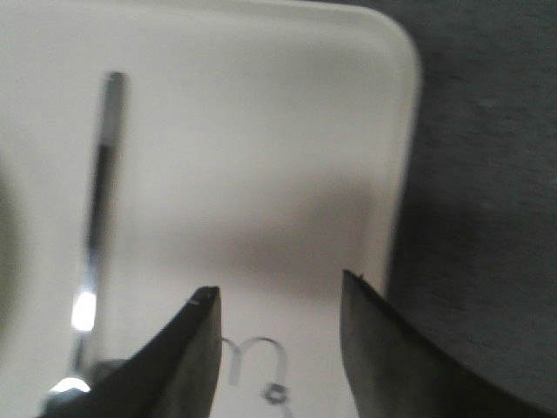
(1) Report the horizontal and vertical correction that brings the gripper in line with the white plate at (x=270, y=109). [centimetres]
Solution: 0.6 to the left, 3.9 up
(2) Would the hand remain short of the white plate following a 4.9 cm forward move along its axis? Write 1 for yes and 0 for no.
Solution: 1
